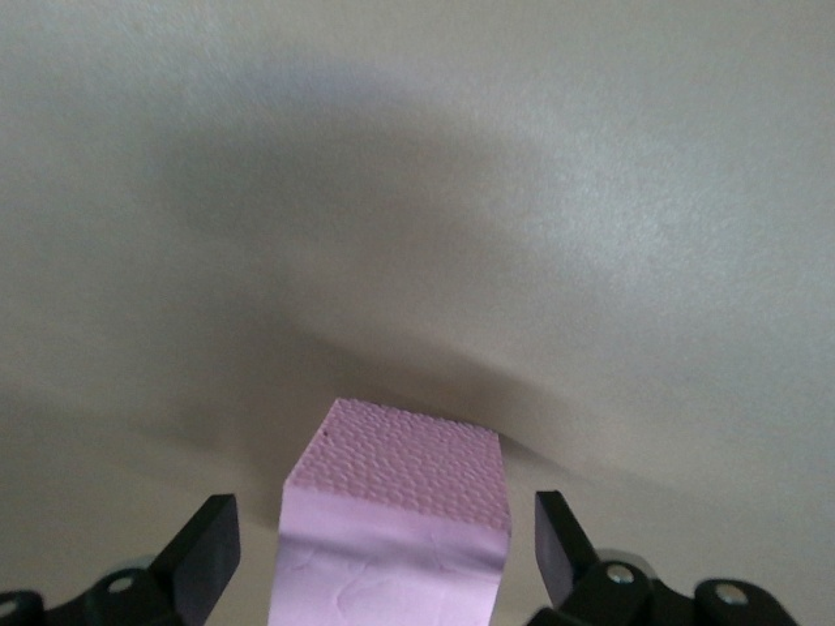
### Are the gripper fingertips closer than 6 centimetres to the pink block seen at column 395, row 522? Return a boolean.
true

